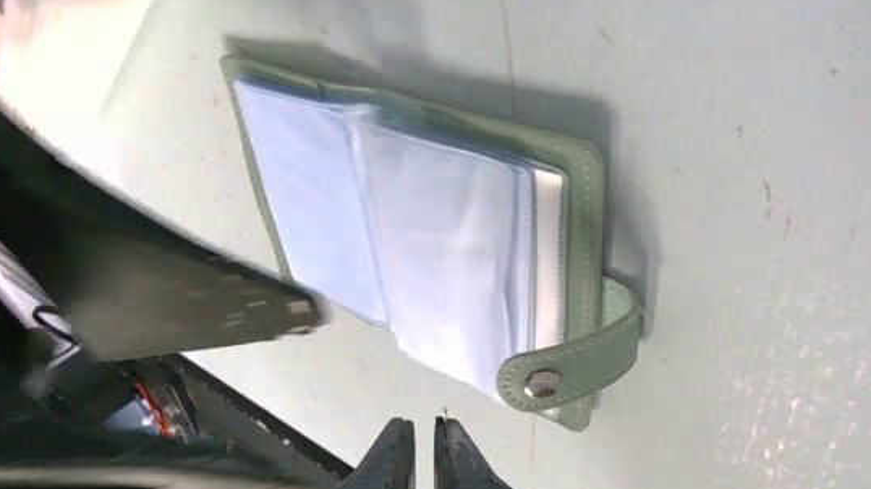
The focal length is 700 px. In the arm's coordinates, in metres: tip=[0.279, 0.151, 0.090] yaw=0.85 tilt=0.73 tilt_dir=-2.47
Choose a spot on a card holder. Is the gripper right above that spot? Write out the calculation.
Card holder: at (494, 300)
Where the gripper would land: (611, 264)
Error right in the picture ≈ -0.031 m
Error up in the picture ≈ -0.025 m
Picture right, in the arm's axes = (cos(yaw), sin(yaw)) = (cos(0.85), sin(0.85)) = (0.660, 0.751)
Picture up, in the arm's axes = (-sin(yaw), cos(yaw)) = (-0.751, 0.660)
Move = error right · picture right + error up · picture up = -0.031 · (0.660, 0.751) + (-0.025) · (-0.751, 0.660) = (-0.002, -0.040) m
New position = tip + move = (0.279, 0.151) + (-0.002, -0.040) = (0.277, 0.111) m
Distance to move = √((-0.002)² + (-0.040)²) = 0.040 m
Lined up (within 0.02 m)? 0.040 ≥ 0.02, so no
